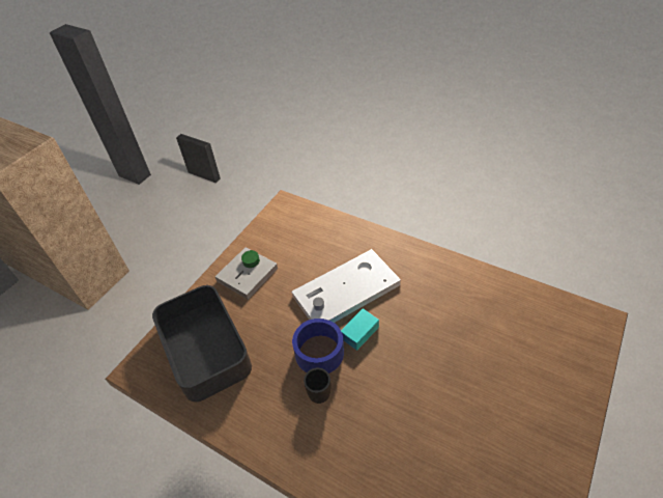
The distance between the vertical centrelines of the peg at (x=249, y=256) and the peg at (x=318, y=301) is 195 millimetres.
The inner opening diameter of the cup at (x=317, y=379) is 40 millimetres.
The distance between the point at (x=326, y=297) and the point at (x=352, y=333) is 106 millimetres.
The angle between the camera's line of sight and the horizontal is 48°.
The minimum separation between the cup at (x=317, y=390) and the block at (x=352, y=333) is 86 millimetres.
